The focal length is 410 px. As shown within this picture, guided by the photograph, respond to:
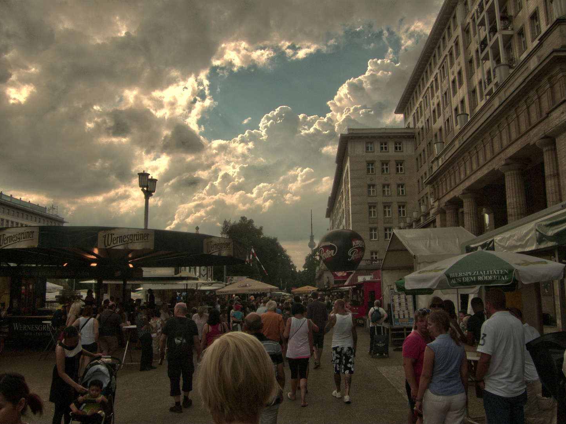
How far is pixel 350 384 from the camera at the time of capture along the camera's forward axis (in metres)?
8.46

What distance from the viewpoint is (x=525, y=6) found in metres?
23.0

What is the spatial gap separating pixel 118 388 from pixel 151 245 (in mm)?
4439

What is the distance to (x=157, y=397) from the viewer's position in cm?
802

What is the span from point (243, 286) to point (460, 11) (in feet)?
100

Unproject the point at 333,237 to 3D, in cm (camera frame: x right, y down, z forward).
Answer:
(296, 148, 2369)

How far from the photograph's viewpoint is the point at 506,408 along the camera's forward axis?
13.4 ft

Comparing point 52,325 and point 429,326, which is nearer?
point 429,326

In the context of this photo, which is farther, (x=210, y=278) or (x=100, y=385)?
(x=210, y=278)

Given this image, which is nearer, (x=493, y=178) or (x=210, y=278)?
(x=493, y=178)

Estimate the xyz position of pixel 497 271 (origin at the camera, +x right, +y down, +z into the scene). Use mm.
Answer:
(3190, 888, 6066)

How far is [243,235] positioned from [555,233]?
2622 inches

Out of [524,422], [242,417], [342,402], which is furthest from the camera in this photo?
[342,402]

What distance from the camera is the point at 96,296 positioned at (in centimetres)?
1855

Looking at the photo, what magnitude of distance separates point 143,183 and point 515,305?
468 inches

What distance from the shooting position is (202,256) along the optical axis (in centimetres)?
1783

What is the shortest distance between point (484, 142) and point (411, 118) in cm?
4019

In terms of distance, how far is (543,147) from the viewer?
49.6 feet

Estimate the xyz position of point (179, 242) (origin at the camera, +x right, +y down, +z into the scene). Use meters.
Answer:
(-3.29, 0.96, 12.99)

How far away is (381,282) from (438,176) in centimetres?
1332

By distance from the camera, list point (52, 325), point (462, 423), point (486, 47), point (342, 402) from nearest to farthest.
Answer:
point (462, 423)
point (342, 402)
point (52, 325)
point (486, 47)

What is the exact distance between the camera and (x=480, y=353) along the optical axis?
425cm

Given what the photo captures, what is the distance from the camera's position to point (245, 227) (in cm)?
7375
